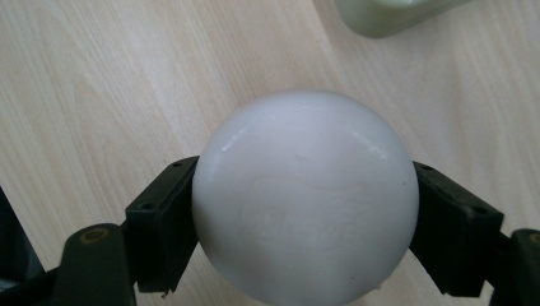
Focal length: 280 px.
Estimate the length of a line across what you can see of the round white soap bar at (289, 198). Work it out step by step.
Real size ≈ 5.9 cm
Opposite edges: (192, 198), (418, 198)
Size in the image = 418 − 192 = 226 px
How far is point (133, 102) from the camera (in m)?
0.154
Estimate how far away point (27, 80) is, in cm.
15.5
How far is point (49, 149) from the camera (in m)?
0.158
